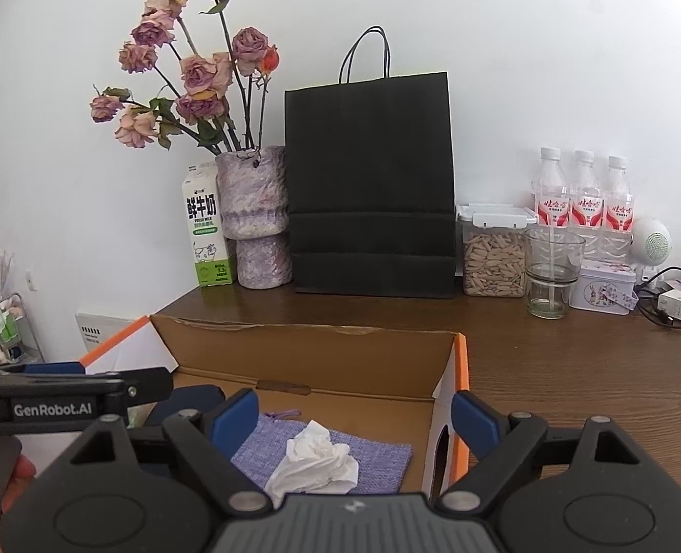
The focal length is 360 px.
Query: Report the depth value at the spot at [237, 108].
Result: Approx. 54.6 cm
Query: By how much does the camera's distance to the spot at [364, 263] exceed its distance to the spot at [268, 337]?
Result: Approx. 21.9 cm
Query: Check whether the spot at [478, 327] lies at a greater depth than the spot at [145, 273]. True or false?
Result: False
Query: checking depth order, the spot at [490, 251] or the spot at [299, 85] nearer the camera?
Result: The spot at [490, 251]
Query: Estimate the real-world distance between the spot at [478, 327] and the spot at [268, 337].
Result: Approx. 25.8 cm
